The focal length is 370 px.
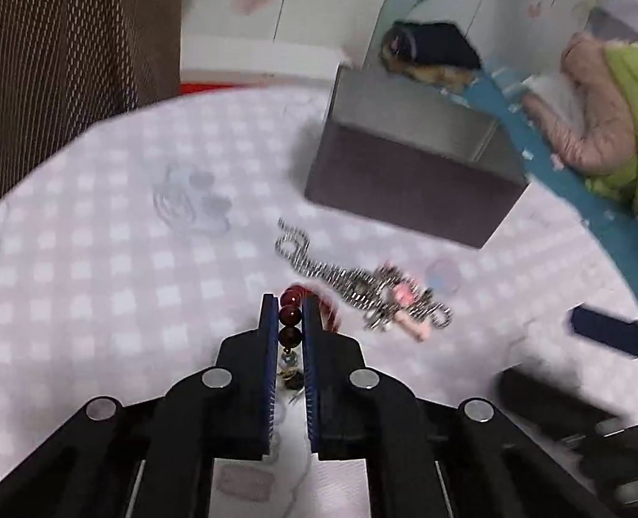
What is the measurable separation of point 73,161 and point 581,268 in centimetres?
43.7

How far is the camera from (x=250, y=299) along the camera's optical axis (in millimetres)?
197

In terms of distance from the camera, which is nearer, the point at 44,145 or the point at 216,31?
the point at 44,145

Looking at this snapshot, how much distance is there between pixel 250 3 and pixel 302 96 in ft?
3.39

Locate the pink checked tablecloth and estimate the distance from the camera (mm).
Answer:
(76, 246), 183 mm

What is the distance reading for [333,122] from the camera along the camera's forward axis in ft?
0.67

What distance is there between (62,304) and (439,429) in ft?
0.60

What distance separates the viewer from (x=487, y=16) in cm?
121.0

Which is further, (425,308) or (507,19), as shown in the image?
(507,19)

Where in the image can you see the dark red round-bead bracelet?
(289, 310)

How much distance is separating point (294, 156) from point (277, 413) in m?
0.19

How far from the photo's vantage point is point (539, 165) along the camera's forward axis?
101.8cm

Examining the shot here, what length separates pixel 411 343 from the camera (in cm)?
20.5

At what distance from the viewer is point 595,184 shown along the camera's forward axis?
3.389 ft

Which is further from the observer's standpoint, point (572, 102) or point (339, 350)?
point (572, 102)

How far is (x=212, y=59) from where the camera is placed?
986 millimetres

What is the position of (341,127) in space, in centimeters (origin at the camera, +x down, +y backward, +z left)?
(-7.4, -20.3, -1.4)

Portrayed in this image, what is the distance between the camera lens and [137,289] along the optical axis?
181 millimetres

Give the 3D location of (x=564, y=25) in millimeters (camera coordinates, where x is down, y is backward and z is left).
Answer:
(-1074, -1255, -1246)
